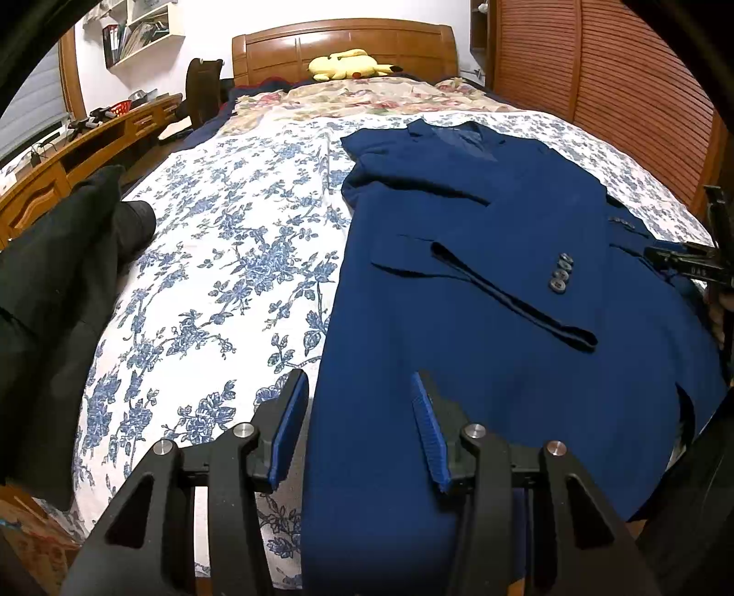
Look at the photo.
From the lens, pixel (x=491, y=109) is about seventy centimetres away.
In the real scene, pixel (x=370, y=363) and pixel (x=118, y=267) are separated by twenty-nine centimetres, point to point.
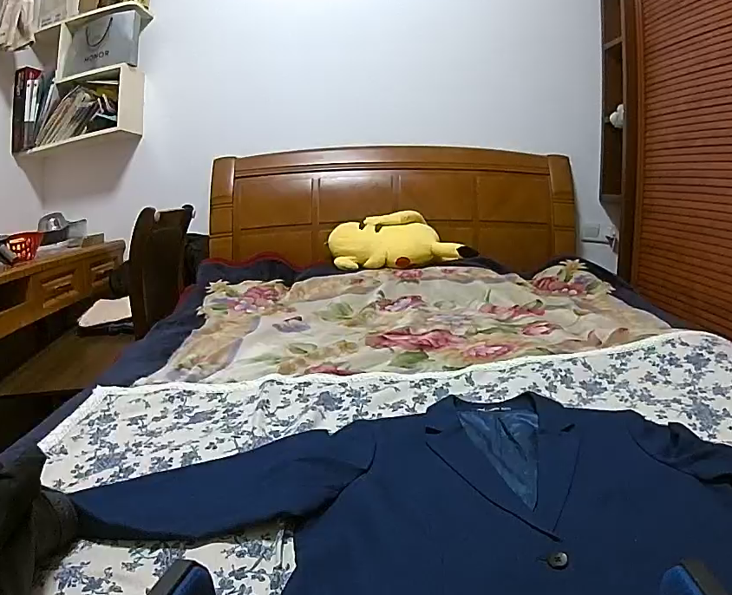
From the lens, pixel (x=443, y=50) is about one hundred ninety-three centimetres away.
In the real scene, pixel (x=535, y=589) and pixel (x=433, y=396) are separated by forty-six centimetres, point to point.
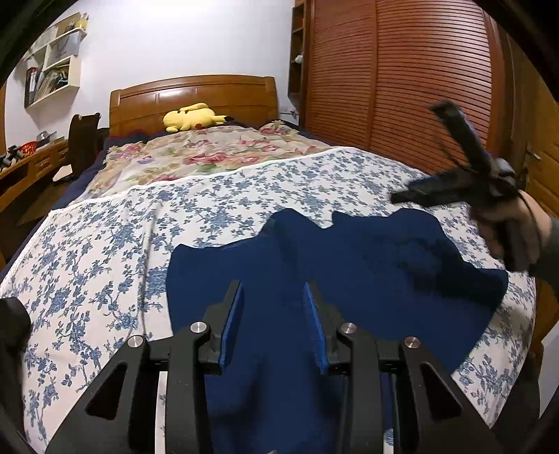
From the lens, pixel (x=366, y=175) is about sixty centimetres away.
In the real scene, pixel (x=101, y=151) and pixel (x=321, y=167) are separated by one hundred thirty centimetres, point to point.
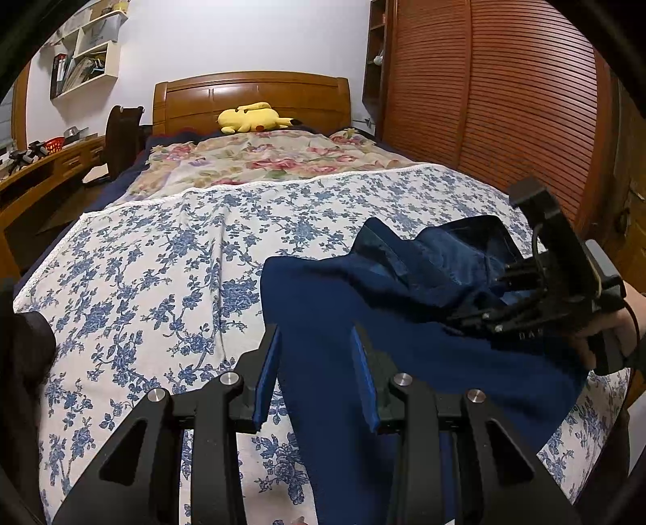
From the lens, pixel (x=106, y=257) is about thirty centimetres away.
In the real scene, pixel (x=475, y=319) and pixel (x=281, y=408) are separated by twenty centimetres, point to point.
